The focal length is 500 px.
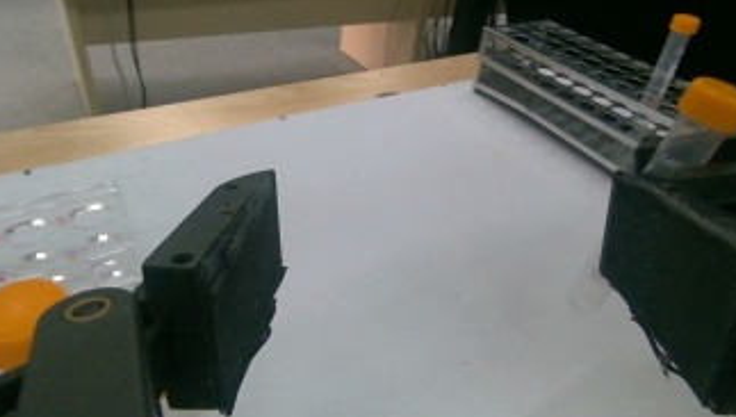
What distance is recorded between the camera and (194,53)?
7.135ft

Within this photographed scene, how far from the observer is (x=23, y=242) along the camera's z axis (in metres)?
0.213

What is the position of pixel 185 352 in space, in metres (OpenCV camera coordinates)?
(-0.026, 0.020, 0.071)

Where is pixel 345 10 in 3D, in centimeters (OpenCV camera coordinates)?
(-7.5, -66.7, 165.0)

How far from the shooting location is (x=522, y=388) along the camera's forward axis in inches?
10.17

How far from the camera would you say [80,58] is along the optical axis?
55.08 inches

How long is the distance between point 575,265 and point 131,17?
4.611 ft

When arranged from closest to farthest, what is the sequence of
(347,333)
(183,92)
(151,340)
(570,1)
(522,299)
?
(151,340)
(347,333)
(522,299)
(570,1)
(183,92)

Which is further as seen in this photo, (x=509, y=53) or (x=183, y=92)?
(x=183, y=92)

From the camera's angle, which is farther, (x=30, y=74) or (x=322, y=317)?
(x=30, y=74)

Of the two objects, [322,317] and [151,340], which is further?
[322,317]

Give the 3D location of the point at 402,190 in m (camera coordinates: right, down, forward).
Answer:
(0.027, -0.014, 0.388)

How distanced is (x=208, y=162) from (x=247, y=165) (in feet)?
0.097

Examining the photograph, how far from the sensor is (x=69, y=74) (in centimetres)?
193.7

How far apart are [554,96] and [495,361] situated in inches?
11.41

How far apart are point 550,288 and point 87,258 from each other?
0.260 meters

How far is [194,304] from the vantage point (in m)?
0.069

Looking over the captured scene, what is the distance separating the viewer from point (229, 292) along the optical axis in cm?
7.5

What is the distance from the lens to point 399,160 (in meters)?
0.421

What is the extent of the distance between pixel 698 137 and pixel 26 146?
18.44 inches

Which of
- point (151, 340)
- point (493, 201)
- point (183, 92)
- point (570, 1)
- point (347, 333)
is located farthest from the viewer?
point (183, 92)

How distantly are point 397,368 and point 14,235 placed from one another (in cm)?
18.6

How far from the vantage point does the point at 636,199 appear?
0.298ft
